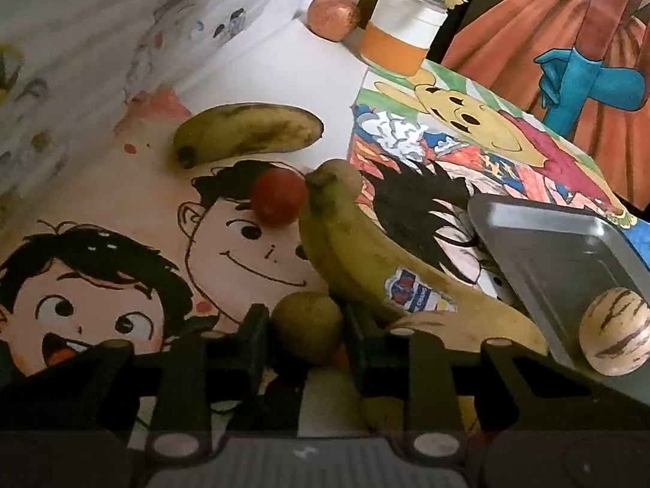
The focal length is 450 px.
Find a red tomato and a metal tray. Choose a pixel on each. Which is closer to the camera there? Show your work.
Red tomato: at (277, 196), depth ≈ 21.5 cm
Metal tray: at (559, 256), depth ≈ 30.3 cm
Compare the depths: 21.5 < 30.3
Closer to the camera: red tomato
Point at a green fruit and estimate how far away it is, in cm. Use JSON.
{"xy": [307, 321], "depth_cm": 15.1}
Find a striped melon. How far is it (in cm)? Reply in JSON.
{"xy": [619, 330], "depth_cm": 19.7}
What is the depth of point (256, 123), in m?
0.252
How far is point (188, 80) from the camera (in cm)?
29.3
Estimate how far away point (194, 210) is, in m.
0.212
